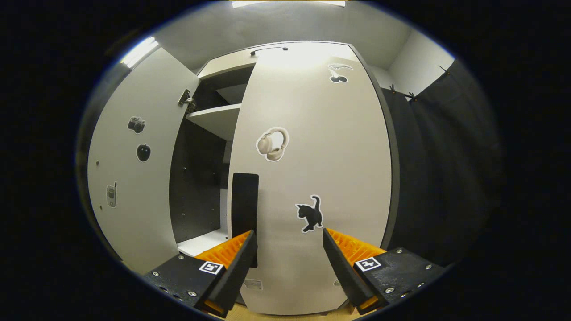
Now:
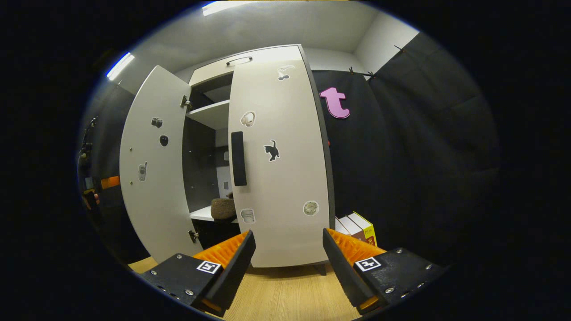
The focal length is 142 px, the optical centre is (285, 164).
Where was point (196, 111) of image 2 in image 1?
[201, 113]
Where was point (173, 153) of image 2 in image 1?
[158, 169]
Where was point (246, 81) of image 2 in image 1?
[277, 76]
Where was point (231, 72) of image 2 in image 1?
[253, 64]
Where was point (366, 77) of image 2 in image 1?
[408, 99]
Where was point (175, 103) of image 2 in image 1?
[172, 99]
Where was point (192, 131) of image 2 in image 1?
[190, 139]
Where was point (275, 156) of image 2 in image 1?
[313, 219]
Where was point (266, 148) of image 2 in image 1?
[299, 203]
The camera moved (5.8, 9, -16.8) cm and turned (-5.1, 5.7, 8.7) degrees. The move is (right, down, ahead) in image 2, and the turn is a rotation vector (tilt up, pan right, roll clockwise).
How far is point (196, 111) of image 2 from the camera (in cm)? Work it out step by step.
Match in image 1: (201, 113)
Lens distortion: too large to triangulate
Depth ≈ 45.9 cm
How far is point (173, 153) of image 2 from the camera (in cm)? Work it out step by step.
Match in image 1: (158, 169)
Lens distortion: too large to triangulate
Depth ≈ 38.4 cm
